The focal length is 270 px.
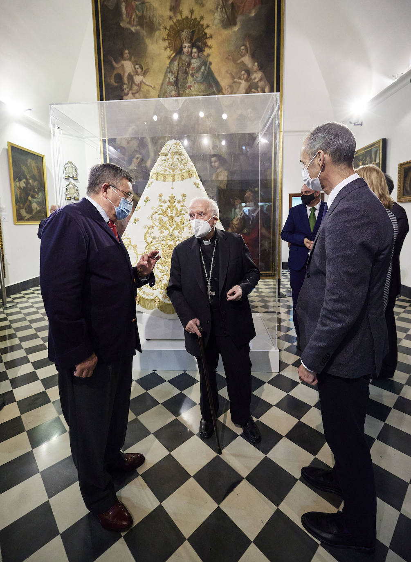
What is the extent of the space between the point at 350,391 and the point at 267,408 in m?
1.49

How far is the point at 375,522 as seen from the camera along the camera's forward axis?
52.7 inches

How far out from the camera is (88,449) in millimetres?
1478

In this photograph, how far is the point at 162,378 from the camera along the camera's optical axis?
3117mm

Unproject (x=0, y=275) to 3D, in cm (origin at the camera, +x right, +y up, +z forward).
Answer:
(-430, 12, 575)

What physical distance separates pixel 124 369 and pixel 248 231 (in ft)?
8.60

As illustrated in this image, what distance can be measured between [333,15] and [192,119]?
15.5 ft

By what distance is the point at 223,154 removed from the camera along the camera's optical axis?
138 inches

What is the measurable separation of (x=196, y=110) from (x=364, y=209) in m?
2.95

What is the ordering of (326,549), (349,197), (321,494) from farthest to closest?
(321,494)
(326,549)
(349,197)

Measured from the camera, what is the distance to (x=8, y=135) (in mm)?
6766

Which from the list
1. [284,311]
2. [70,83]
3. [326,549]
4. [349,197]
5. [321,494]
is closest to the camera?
[349,197]

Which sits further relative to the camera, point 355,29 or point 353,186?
point 355,29

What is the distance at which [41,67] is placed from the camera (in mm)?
6320

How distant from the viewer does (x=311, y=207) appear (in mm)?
3520

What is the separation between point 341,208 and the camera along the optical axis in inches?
44.4

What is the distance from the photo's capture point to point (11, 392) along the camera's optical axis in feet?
9.55

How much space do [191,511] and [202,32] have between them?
25.7ft

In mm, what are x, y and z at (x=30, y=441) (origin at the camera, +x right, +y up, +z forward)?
(-1422, -1304, 2221)

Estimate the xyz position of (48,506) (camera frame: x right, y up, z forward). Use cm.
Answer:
(-96, -138, 168)

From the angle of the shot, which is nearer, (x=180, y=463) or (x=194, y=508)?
(x=194, y=508)

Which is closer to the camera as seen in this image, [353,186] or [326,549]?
[353,186]

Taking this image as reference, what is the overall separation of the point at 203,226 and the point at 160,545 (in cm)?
189
